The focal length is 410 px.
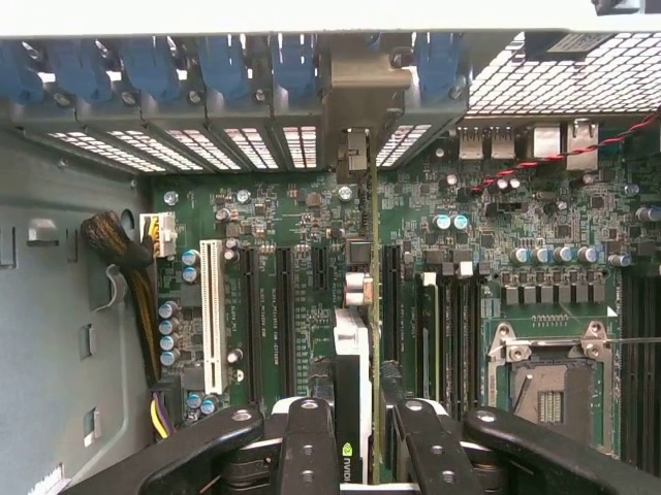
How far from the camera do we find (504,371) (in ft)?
0.788

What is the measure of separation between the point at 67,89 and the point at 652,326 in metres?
0.311

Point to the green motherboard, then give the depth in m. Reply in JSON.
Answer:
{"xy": [516, 207], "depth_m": 0.227}

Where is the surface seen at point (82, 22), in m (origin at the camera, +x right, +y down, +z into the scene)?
(-0.052, -0.049, 0.085)

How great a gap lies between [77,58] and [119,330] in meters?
0.140

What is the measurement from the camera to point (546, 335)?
0.241 metres

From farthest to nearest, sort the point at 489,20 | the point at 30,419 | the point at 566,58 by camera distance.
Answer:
1. the point at 30,419
2. the point at 566,58
3. the point at 489,20

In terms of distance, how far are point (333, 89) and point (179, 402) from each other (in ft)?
0.639

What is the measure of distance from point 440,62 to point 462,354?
175mm

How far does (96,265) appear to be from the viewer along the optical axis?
0.611 ft

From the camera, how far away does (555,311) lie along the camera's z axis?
9.48 inches

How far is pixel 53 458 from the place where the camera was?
15.4 centimetres

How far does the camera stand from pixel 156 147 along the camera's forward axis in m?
0.167

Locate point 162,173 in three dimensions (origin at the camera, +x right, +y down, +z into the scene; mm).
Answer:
(-93, -44, 227)

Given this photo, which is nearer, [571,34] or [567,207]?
[571,34]

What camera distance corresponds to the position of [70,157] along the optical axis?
16.7cm

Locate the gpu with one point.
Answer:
[356, 339]

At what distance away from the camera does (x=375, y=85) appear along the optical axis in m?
0.115
